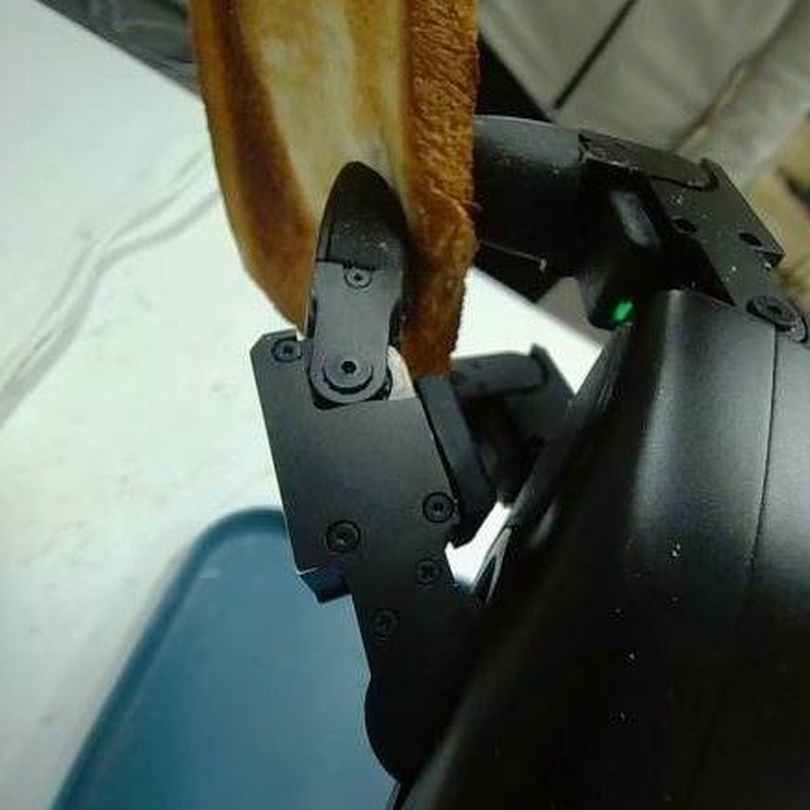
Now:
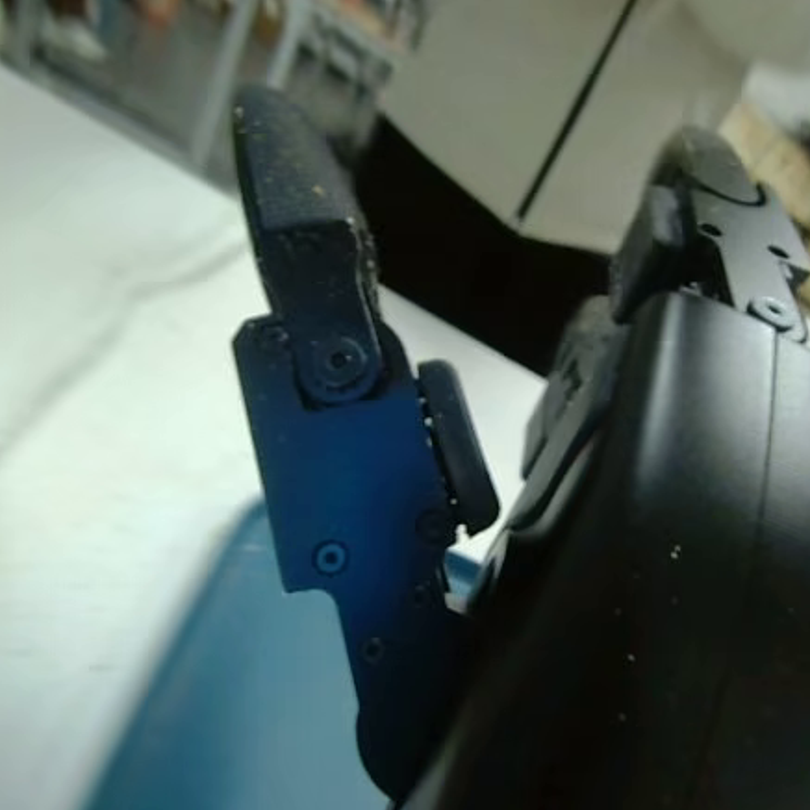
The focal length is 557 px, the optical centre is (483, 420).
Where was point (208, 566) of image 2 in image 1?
[164, 600]
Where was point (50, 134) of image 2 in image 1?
[15, 48]
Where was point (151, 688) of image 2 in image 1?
[97, 745]
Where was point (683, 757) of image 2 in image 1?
on the gripper
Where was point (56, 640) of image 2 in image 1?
[6, 696]
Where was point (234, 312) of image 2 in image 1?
[215, 272]
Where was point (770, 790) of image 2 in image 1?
on the gripper
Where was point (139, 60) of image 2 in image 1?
out of view
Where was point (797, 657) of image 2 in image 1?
on the gripper
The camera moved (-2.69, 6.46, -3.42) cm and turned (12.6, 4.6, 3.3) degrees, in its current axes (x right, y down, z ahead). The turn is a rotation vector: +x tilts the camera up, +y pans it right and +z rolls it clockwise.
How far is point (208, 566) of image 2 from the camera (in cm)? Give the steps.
In image 1: (164, 600)
Lens distortion: small
Corrected for the turn = (164, 600) rotated by (-12.6, -4.6, -3.3) degrees = (77, 787)
Parallax in y = 787 - 566 = 221 px
Pixels from centre = 787 - 420 = 367 px
Depth = (focal length × move down - pixels from centre × move ahead) / parallax = (557 × 6.46 - 367 × (-3.42)) / 221 = (3598.22 - (-1255.14)) / 221 = 4853.36 / 221 = 22.0 cm
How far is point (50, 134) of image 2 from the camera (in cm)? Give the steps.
In image 1: (15, 48)
Lens distortion: too large to triangulate
Depth by eye ≈ 39.2 cm
